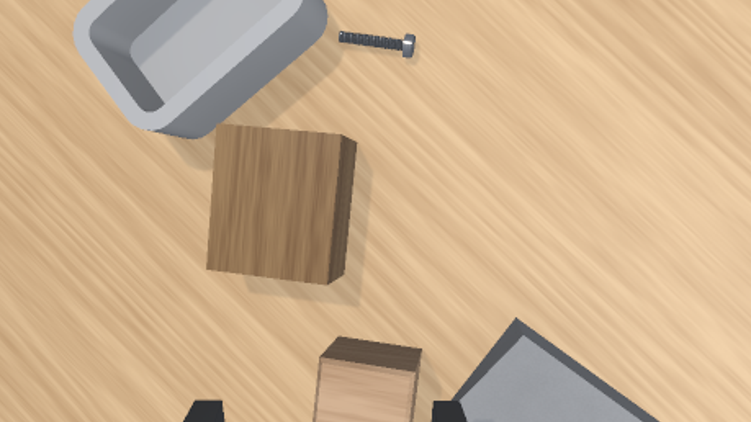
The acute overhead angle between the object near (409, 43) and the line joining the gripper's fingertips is 10°.
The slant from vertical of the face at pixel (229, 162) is 90°.
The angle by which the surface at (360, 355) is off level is 89°.
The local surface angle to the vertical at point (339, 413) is 90°.
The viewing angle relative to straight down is 9°.
